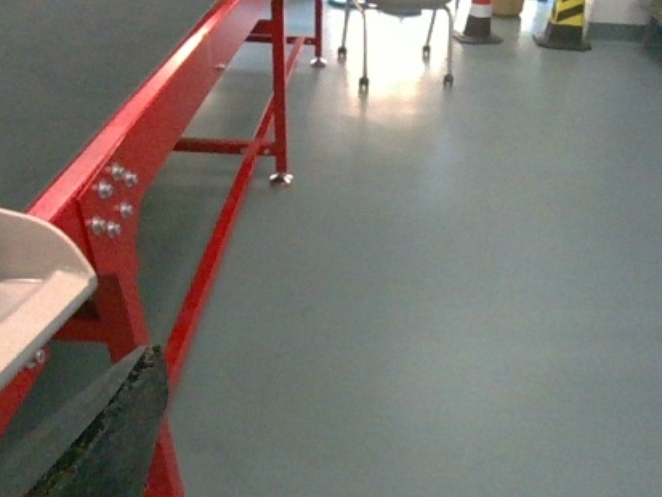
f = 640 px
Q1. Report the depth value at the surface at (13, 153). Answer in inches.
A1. approx. 29.2 in

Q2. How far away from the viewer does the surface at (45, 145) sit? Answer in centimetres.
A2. approx. 75.9 cm

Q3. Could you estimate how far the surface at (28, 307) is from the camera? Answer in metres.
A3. approx. 0.305 m

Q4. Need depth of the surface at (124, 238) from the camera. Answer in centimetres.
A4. approx. 76.0 cm

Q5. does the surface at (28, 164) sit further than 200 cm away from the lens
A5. no

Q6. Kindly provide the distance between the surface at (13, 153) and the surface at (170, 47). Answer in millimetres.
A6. approx. 393 mm

